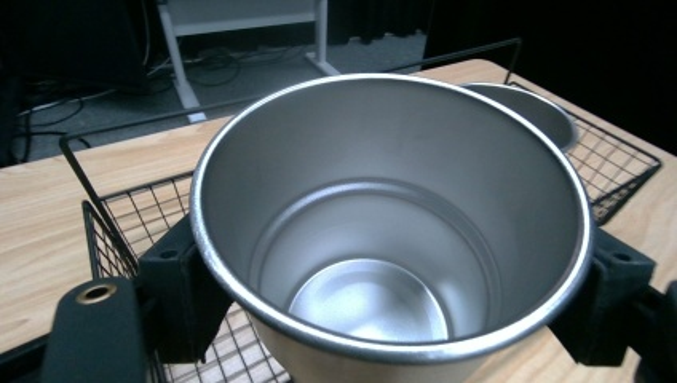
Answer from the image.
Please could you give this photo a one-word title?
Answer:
Grasp
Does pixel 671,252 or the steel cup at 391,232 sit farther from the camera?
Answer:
pixel 671,252
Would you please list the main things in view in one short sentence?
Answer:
Two metal cups, a wire basket, a wooden table, black gripper jaws and some cables on the floor are in view.
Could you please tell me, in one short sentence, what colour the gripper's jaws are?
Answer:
The gripper's jaws are black.
